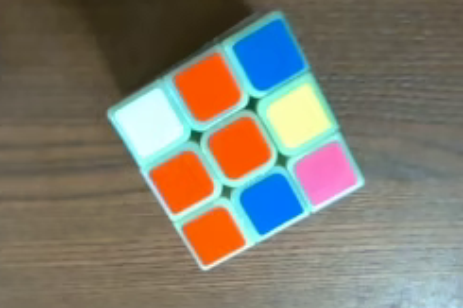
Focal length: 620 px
Q1. open gripper how much for the colour cube @ (229, 131) in inches? Digits only.
A1. 2.2

